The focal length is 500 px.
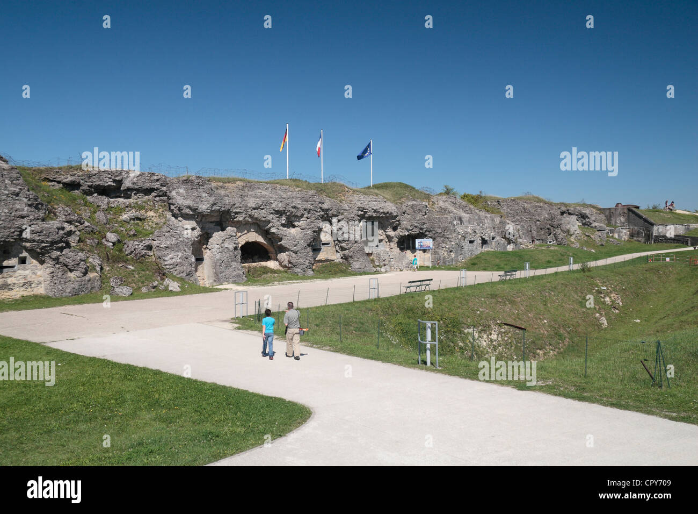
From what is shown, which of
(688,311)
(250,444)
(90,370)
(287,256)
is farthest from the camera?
(287,256)

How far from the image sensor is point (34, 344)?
16703mm

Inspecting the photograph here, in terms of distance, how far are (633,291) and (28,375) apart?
3746cm

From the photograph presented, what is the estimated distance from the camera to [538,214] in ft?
218

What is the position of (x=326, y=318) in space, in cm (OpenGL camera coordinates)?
(-101, -276, -2262)

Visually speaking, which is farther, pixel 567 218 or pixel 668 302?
pixel 567 218

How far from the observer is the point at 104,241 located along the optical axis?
3138 centimetres

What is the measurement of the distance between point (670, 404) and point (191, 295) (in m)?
24.5

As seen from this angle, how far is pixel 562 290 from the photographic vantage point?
3359 centimetres

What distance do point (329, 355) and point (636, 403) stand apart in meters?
8.74

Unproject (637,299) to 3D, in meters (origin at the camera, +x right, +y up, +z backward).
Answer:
(20.60, -3.05, -35.62)

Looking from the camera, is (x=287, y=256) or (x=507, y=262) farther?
(x=507, y=262)

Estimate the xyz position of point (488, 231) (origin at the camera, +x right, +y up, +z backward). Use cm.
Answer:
(1557, 279, -5578)

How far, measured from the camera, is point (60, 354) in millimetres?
15422

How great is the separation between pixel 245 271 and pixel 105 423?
28.3 m

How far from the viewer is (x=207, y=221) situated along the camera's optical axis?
117 feet

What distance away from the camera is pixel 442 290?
3116cm

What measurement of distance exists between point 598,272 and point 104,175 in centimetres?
3693

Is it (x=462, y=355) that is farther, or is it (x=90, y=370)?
(x=462, y=355)

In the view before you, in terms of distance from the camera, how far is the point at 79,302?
85.4 ft

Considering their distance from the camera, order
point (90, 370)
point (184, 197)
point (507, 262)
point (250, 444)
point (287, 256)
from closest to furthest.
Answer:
point (250, 444) < point (90, 370) < point (184, 197) < point (287, 256) < point (507, 262)

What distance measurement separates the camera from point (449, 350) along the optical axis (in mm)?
23250

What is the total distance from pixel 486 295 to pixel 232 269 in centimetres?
1749
